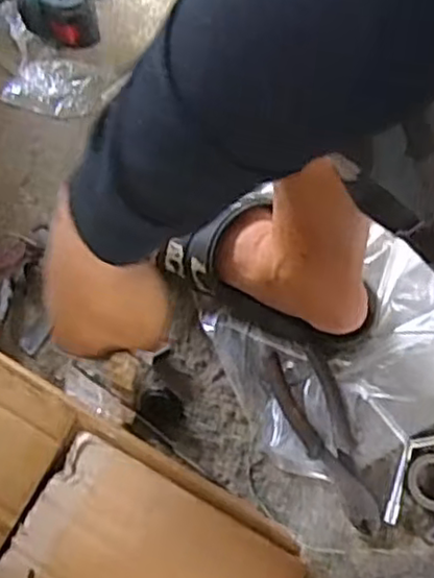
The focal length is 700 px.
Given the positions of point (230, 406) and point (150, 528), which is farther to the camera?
point (230, 406)

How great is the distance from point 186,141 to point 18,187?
49.1 centimetres

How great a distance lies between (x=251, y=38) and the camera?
246 mm

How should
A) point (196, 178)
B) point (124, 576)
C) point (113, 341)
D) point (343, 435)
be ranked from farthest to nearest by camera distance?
point (343, 435) → point (124, 576) → point (113, 341) → point (196, 178)

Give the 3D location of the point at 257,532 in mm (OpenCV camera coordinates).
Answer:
(25, 153, 457)

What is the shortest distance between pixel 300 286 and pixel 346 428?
144 mm

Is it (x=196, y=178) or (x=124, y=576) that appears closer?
(x=196, y=178)

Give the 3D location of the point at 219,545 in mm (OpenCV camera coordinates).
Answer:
(1, 160, 456)

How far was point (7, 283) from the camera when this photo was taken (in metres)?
0.688

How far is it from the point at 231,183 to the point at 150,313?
124 millimetres

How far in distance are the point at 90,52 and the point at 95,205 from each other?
0.496 metres

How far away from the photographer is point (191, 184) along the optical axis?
0.300 meters

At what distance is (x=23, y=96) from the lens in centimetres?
75.1

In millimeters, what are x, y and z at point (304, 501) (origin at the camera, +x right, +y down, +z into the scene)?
(78, 191, 654)

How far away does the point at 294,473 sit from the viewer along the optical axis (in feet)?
2.136

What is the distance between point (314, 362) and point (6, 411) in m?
0.290

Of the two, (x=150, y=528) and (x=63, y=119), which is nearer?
(x=150, y=528)

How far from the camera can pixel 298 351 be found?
2.217 feet

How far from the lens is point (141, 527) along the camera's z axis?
1.504 ft

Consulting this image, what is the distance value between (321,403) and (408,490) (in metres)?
0.106

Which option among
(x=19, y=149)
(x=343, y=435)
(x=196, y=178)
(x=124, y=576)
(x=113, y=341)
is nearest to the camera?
(x=196, y=178)

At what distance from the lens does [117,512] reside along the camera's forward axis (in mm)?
461

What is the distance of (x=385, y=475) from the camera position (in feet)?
2.129
